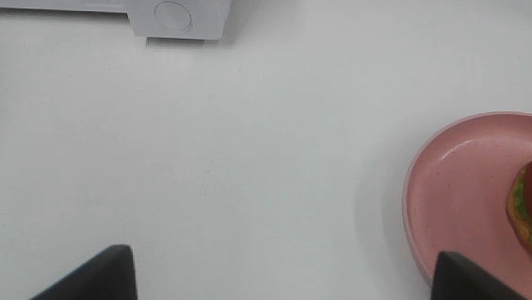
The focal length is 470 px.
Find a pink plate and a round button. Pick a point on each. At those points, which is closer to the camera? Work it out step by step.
Pink plate: at (460, 175), depth ≈ 40.4 cm
Round button: at (171, 15), depth ≈ 46.7 cm
Depths: 40.4 < 46.7
Closer: pink plate
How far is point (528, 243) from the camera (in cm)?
36.3
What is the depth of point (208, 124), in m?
0.448
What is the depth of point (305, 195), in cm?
40.5
